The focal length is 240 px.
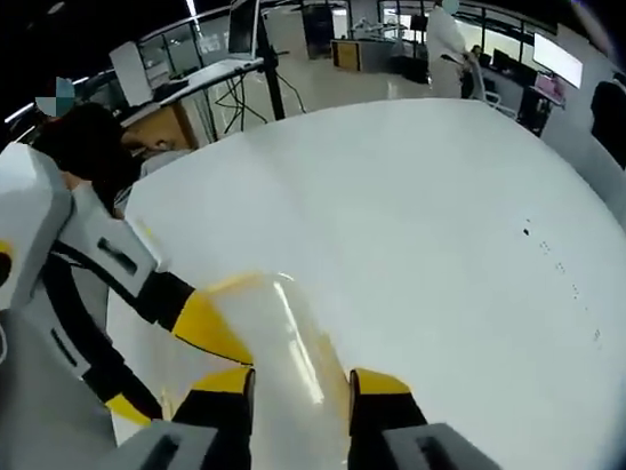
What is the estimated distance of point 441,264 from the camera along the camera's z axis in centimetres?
23.1

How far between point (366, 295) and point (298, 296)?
63 millimetres

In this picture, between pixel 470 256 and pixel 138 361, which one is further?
pixel 470 256

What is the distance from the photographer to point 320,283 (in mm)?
228

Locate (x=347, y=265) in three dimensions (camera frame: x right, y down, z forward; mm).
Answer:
(35, 31, 239)

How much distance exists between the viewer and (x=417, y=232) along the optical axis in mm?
261

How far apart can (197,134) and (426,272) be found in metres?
2.33

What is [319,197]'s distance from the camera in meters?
0.31

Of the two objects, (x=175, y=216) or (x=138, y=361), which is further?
(x=175, y=216)

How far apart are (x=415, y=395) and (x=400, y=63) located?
4771 mm

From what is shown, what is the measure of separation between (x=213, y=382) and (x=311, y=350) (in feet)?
0.38

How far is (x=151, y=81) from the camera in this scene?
338.6 centimetres

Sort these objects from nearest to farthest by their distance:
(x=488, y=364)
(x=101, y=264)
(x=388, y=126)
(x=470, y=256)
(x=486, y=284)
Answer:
(x=101, y=264), (x=488, y=364), (x=486, y=284), (x=470, y=256), (x=388, y=126)

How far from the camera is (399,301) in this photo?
20.9 centimetres

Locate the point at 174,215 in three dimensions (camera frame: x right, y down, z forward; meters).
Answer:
(-0.206, -0.032, 0.315)

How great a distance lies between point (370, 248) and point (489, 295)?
0.15m

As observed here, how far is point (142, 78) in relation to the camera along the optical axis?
119.87 inches

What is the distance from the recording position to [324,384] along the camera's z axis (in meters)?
0.17

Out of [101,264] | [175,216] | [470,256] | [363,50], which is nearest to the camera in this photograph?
[101,264]

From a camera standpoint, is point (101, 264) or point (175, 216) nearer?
point (101, 264)

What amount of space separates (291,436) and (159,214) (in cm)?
35.2

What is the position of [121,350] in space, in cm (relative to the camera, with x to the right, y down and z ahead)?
(-21.5, 12.7, 18.2)

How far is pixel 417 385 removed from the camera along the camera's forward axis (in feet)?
0.51
